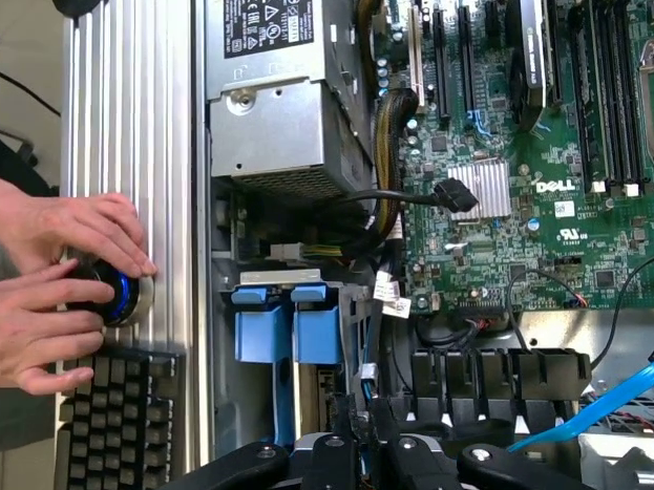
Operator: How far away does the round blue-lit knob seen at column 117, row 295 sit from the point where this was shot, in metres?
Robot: about 0.383 metres
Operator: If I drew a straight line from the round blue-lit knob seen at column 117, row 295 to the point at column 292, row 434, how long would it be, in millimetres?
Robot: about 239 millimetres
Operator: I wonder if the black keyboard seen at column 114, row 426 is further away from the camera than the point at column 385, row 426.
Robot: yes
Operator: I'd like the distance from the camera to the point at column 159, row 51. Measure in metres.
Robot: about 0.443 metres
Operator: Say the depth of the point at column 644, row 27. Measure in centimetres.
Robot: about 30.3 centimetres
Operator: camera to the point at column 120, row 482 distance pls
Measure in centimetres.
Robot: about 36.5 centimetres
